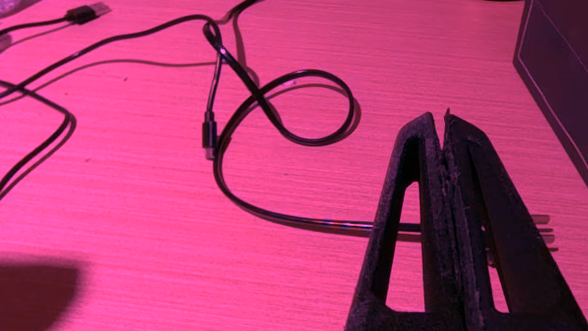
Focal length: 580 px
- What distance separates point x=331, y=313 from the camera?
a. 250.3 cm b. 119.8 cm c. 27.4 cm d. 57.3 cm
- c
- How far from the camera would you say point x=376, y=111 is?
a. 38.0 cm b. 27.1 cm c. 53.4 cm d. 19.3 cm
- a
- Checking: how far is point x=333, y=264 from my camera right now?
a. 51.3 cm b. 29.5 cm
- b
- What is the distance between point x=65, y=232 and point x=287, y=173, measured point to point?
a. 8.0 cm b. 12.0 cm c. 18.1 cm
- b
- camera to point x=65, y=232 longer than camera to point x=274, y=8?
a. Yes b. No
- b
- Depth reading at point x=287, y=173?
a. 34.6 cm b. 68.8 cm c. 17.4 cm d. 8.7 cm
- a
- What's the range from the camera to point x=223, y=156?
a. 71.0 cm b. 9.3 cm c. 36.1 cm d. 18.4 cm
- c
